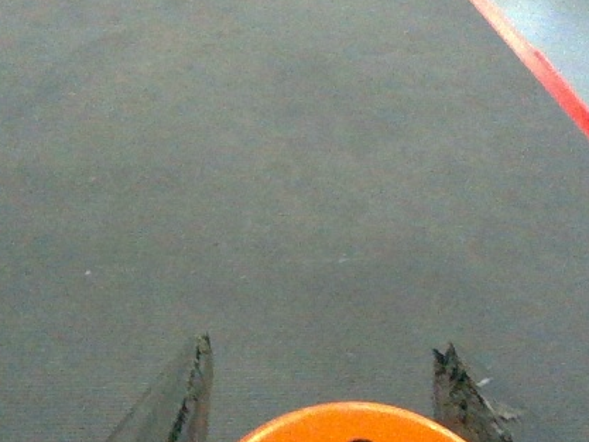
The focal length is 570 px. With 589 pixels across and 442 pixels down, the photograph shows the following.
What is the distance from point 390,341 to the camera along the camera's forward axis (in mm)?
337

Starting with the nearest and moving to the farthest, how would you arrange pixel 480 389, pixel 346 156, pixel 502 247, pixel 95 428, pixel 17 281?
1. pixel 480 389
2. pixel 95 428
3. pixel 17 281
4. pixel 502 247
5. pixel 346 156

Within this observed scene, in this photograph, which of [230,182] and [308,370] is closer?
[308,370]

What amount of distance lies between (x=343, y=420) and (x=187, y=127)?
1.537 ft

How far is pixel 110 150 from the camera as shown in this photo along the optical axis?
47.4 centimetres

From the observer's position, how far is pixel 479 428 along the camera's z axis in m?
0.077

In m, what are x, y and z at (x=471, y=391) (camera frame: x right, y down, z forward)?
(0.026, 0.025, 0.084)

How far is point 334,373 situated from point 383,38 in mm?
516

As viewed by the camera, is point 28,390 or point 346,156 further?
point 346,156

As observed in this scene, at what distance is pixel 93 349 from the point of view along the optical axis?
1.036ft

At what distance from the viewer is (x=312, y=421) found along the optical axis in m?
0.067

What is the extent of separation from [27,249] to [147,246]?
79 mm

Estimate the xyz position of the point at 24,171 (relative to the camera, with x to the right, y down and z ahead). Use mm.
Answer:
(-214, -39, 441)

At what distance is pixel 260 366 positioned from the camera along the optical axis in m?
0.316

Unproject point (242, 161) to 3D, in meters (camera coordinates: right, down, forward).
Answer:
(-0.045, -0.050, 0.475)

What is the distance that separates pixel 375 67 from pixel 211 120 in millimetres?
226

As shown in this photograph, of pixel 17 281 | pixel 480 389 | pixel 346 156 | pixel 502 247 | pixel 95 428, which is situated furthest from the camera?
pixel 346 156

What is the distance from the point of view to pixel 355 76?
2.045ft

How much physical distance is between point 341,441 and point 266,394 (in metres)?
0.248

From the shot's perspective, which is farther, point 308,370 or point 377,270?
point 377,270

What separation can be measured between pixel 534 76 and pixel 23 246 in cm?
57.0

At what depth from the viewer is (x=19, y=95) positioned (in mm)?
534

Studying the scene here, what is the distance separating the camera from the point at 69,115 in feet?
1.683
